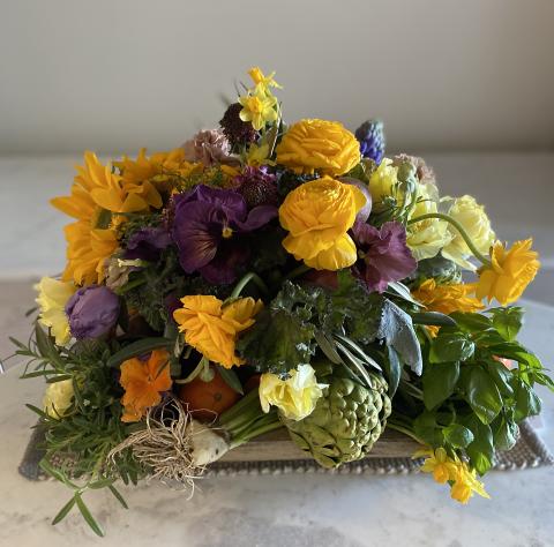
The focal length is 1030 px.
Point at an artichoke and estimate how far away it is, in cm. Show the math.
Position in the image: (342, 418)
Edge pixels: (312, 455), (377, 375)
Apparent span = √((377 - 312)² + (455 - 375)²) = 103 px
True span ≈ 8.2 cm
Distance = focal length · true span / apparent span = 1030 · 8.2 / 103 = 82.0 cm
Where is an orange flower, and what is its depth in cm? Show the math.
Position in the image: (216, 326)
Edge pixels: (176, 321), (251, 326)
Apparent span = √((251 - 176)² + (326 - 321)²) = 75 px
True span ≈ 5.7 cm
Distance = focal length · true span / apparent span = 1030 · 5.7 / 75 = 78.3 cm
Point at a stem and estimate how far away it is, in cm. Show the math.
Position in the image: (458, 229)
Edge pixels: (426, 214), (491, 264)
Apparent span = √((491 - 426)² + (264 - 214)²) = 82 px
True span ≈ 6.8 cm
Distance = focal length · true span / apparent span = 1030 · 6.8 / 82 = 85.4 cm
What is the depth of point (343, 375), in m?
0.822
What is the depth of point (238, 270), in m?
0.816
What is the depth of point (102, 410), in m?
0.864
